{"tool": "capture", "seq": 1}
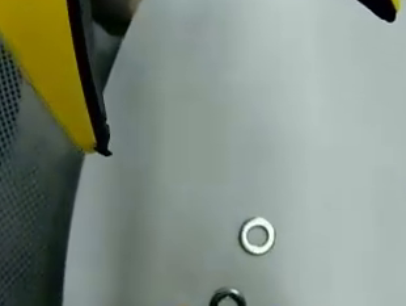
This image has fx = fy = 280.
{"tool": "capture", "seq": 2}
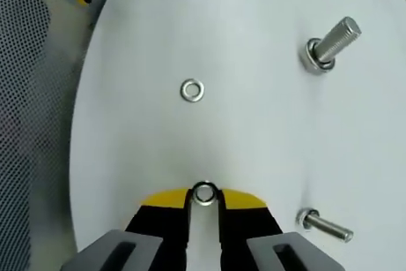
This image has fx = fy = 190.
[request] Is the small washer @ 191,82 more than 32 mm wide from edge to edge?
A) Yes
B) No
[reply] B
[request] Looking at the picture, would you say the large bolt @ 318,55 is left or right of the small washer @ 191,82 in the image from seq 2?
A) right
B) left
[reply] A
